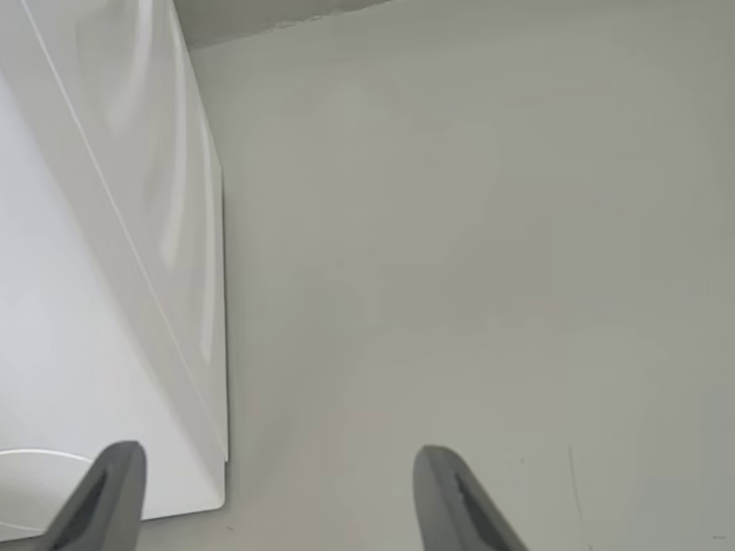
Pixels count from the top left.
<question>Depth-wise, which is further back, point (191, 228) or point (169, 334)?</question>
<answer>Point (191, 228).</answer>
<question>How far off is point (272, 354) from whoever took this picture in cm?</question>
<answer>54.1 centimetres.</answer>
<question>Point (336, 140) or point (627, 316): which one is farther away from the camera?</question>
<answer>Point (336, 140).</answer>
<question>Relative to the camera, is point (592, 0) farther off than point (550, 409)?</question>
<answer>Yes.</answer>
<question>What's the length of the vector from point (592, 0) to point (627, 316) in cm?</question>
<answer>46.9 centimetres.</answer>
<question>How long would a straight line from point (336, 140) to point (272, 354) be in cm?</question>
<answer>28.0 centimetres.</answer>
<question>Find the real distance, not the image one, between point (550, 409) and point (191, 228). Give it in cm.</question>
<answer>28.5 centimetres.</answer>
